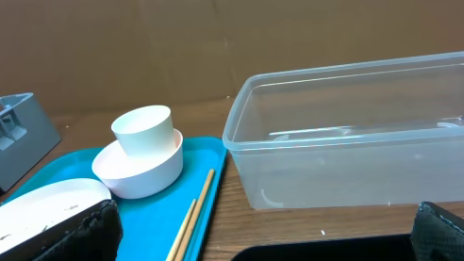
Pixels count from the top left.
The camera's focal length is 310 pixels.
Swiping the cup toward the gripper: right or left, from the camera's view?
Answer: right
From the camera's view, to sweep the cup away from the gripper, do you sweep to the right?
Answer: no
If the image were rotated 180 degrees, which side would the tub @ x=390, y=136 be on, left or right?
Answer: left
